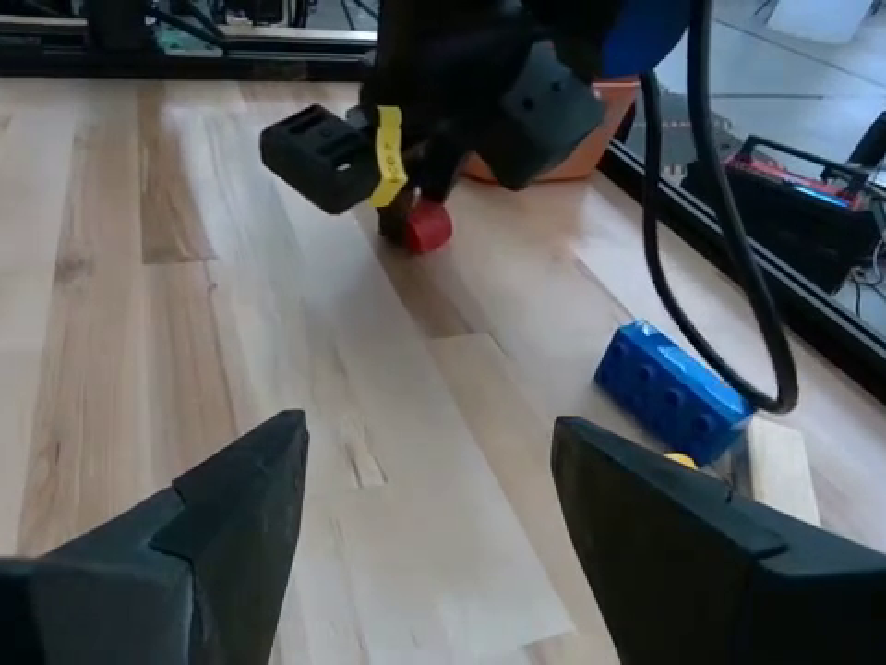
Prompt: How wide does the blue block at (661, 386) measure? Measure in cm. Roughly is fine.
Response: 4 cm

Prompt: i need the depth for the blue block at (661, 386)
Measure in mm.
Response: 266 mm

